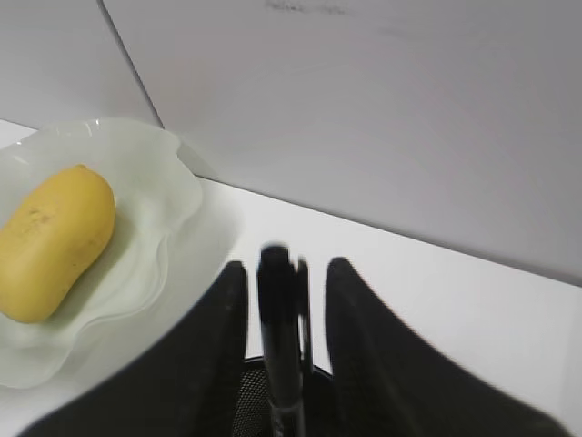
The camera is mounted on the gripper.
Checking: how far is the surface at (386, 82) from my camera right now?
Along the camera's viewing axis, the surface at (386, 82) is 21.8 cm out.
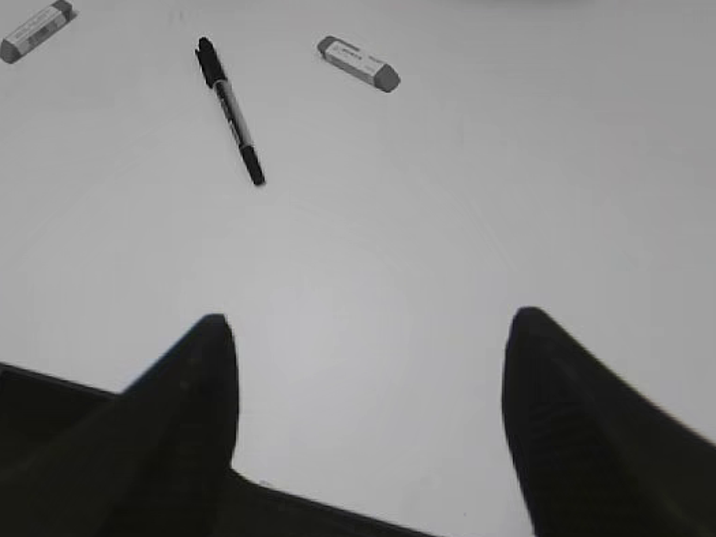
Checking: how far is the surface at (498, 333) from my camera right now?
Along the camera's viewing axis, the surface at (498, 333) is 36.1 cm out.
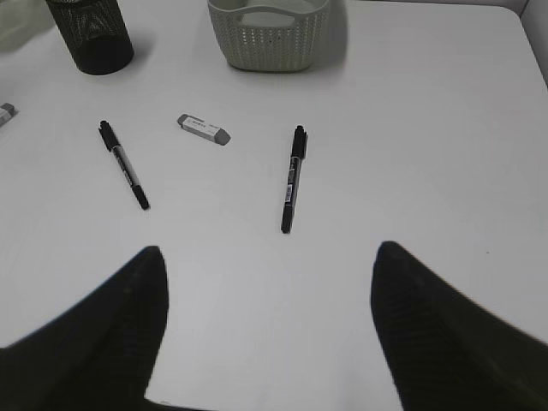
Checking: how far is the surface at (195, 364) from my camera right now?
Along the camera's viewing axis, the surface at (195, 364) is 33.2 cm out.
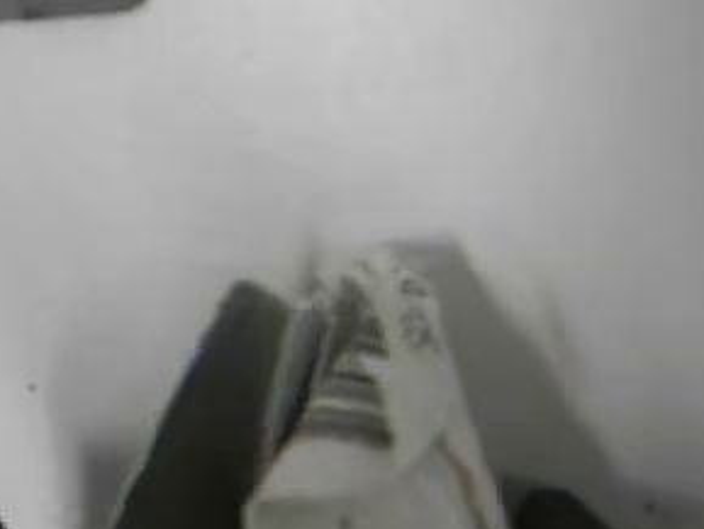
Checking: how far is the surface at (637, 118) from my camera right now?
Along the camera's viewing axis, the surface at (637, 118) is 10.5 cm out.
